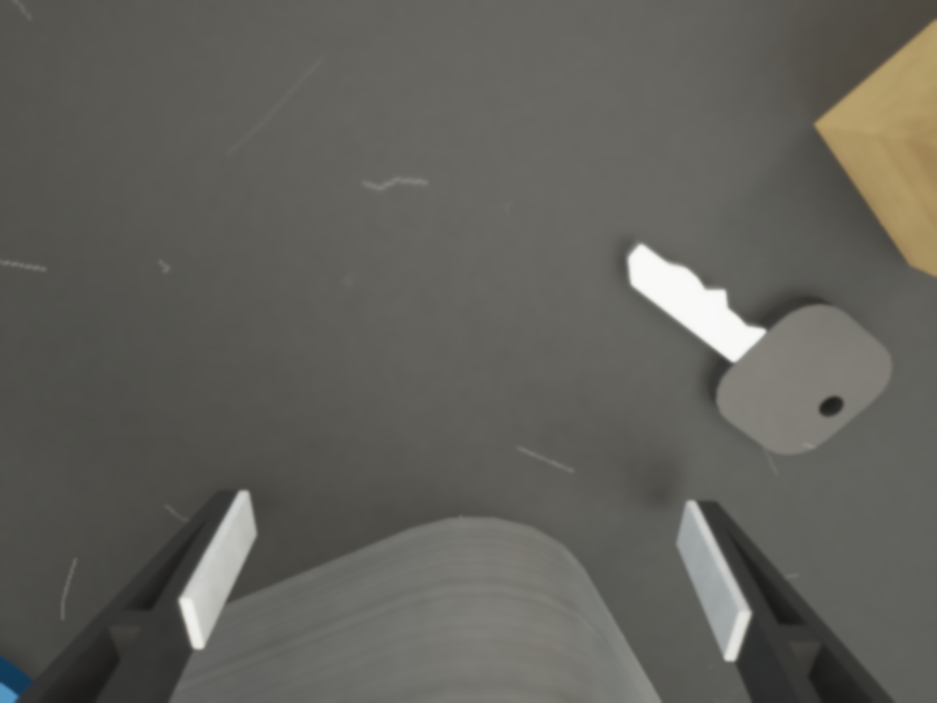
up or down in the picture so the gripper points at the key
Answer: up
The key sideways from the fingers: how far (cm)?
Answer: right: 4.8 cm
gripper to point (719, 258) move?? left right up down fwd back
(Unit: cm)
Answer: right: 3.7 cm, up: 4.4 cm, forward: 0.7 cm
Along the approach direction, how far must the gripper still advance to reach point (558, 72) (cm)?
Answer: approx. 0.6 cm
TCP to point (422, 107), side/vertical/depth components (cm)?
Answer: left: 0.6 cm, up: 6.5 cm, forward: 0.5 cm
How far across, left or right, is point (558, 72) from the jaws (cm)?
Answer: right: 1.2 cm
